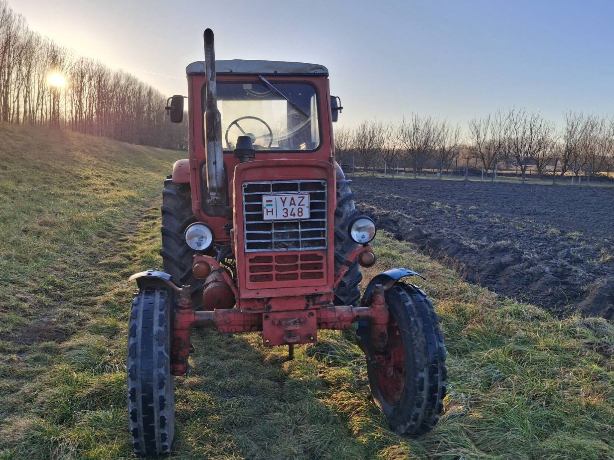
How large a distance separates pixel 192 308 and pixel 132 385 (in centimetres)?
64

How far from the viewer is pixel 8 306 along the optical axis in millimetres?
5491

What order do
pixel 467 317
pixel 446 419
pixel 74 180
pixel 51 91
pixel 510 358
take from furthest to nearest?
pixel 51 91 > pixel 74 180 > pixel 467 317 > pixel 510 358 > pixel 446 419

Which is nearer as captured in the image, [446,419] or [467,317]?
[446,419]

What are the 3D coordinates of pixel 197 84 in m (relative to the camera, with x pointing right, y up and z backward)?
(-0.98, 1.30, -4.20)

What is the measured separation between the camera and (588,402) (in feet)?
11.3

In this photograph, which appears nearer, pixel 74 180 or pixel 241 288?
pixel 241 288

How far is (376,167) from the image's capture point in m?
50.4

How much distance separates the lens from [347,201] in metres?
4.31

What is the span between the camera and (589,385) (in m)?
3.64

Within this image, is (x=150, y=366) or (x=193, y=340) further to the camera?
(x=193, y=340)

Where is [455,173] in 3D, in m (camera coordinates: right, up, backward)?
(14.66, 5.58, -46.00)

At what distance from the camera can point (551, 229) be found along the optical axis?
1237 centimetres

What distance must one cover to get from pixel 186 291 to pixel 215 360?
1339mm

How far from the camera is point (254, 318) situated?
3119 mm

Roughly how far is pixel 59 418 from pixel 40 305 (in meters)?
2.92

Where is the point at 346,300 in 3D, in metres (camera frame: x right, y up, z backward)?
(0.35, -0.64, -4.16)

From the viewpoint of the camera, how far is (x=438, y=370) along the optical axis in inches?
115

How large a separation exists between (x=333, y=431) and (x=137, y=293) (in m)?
1.64

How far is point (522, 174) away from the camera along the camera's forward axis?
4039 cm

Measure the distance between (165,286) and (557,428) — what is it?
2.92m

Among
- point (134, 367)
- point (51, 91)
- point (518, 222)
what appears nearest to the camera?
point (134, 367)

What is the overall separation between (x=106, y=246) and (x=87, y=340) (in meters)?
5.14
